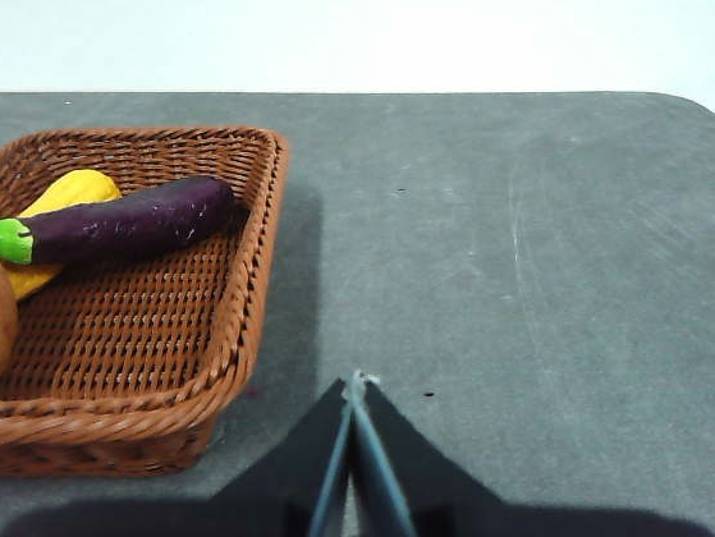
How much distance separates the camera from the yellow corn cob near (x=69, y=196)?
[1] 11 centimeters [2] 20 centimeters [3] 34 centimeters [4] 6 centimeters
3

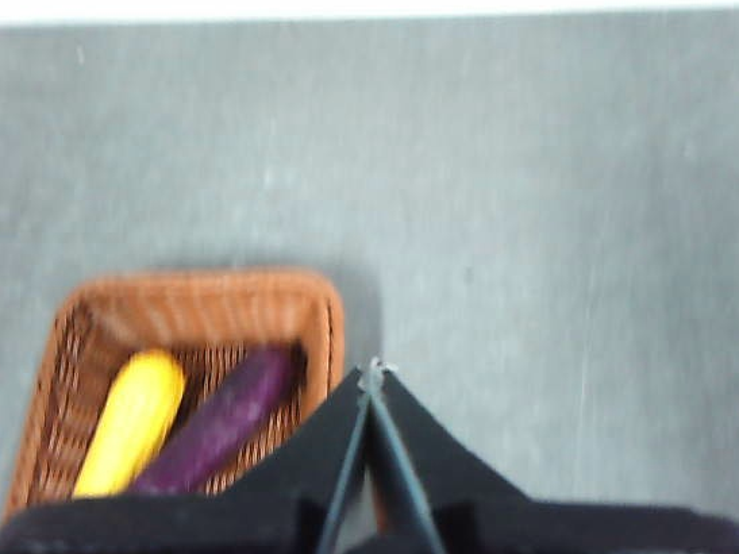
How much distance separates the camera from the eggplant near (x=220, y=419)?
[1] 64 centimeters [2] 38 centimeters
2

